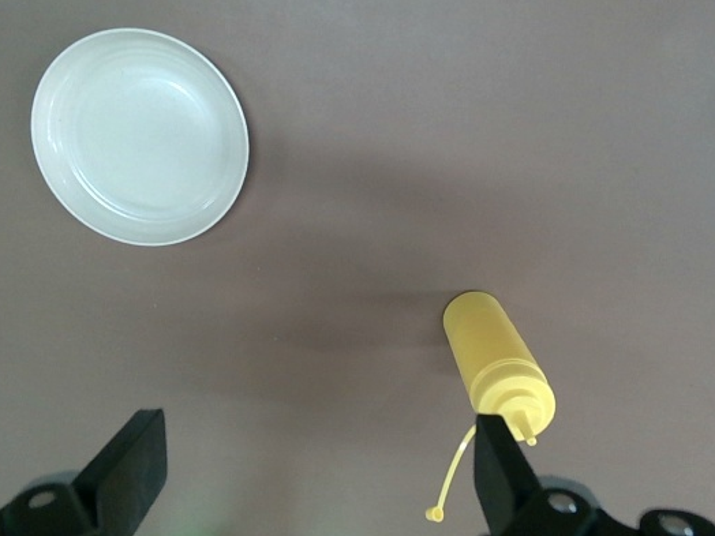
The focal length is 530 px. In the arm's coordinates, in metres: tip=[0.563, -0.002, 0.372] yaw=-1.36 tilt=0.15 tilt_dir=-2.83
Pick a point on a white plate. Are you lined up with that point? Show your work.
White plate: pixel (139, 128)
Spot straight below the gripper: (338, 196)
Gap right in the picture ≈ -0.186 m
Gap up in the picture ≈ 0.069 m
Picture right, in the arm's axes = (cos(yaw), sin(yaw)) = (cos(-1.36), sin(-1.36)) = (0.209, -0.978)
Picture up, in the arm's axes = (-sin(yaw), cos(yaw)) = (0.978, 0.209)
Move = gap right × picture right + gap up × picture up = -0.186 × (0.209, -0.978) + 0.069 × (0.978, 0.209) = (0.029, 0.196) m
Target = tip + move = (0.563, -0.002) + (0.029, 0.196) = (0.592, 0.194) m
Distance to move = √(0.029² + 0.196²) = 0.198 m
Lined up (within 0.02 m)? 0.198 ≥ 0.02, so no
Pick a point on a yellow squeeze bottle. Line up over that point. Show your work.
Yellow squeeze bottle: pixel (506, 382)
Spot straight below the gripper: (338, 196)
Gap right in the picture ≈ 0.129 m
Gap up in the picture ≈ -0.117 m
Picture right, in the arm's axes = (cos(yaw), sin(yaw)) = (cos(-1.36), sin(-1.36)) = (0.209, -0.978)
Picture up, in the arm's axes = (-sin(yaw), cos(yaw)) = (0.978, 0.209)
Move = gap right × picture right + gap up × picture up = 0.129 × (0.209, -0.978) + (-0.117) × (0.978, 0.209) = (-0.087, -0.151) m
Target = tip + move = (0.563, -0.002) + (-0.087, -0.151) = (0.476, -0.153) m
Distance to move = √((-0.087)² + (-0.151)²) = 0.174 m
Lined up before moving (within 0.02 m)? 0.174 ≥ 0.02, so no
